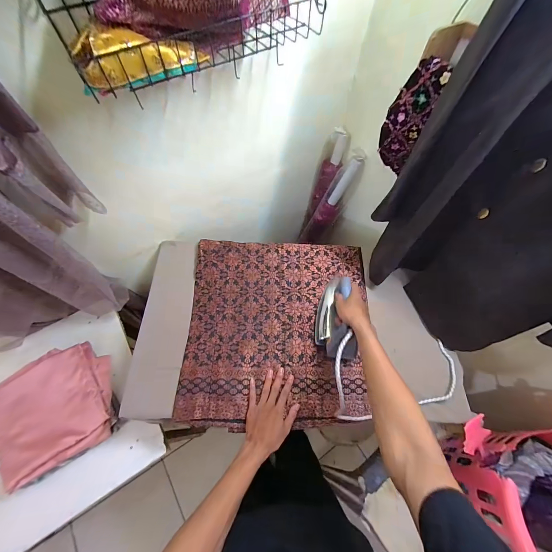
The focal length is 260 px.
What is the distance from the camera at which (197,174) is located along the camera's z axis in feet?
2.259

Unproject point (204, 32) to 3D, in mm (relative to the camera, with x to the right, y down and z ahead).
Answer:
(-107, -361, 392)

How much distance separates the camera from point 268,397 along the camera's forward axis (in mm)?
583

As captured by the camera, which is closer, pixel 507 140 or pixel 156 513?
pixel 507 140

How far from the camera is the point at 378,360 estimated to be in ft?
1.407

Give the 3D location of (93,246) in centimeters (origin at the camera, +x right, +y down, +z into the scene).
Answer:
(-43.3, -7.0, 62.5)

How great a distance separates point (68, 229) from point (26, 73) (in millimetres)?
275

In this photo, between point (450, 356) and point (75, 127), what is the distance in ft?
3.008

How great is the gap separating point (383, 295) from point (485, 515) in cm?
50.5

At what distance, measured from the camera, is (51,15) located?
0.361 m

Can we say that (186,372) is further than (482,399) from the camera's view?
No

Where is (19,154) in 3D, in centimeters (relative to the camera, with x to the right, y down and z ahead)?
(-42.3, -20.1, 43.5)

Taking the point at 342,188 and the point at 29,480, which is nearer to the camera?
the point at 29,480

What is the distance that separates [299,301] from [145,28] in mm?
590

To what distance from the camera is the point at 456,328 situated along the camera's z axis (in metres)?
0.642

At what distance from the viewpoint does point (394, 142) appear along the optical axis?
591 millimetres

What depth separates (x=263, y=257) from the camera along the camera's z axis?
759 mm

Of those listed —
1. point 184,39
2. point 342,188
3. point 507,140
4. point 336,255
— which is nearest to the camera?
point 184,39

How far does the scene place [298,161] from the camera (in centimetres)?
89.6

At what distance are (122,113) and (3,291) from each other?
0.469 m

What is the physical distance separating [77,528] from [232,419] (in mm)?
1103

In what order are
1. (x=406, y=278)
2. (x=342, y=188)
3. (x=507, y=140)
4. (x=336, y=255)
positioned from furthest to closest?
(x=342, y=188)
(x=336, y=255)
(x=406, y=278)
(x=507, y=140)

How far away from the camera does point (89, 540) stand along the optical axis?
105.3cm
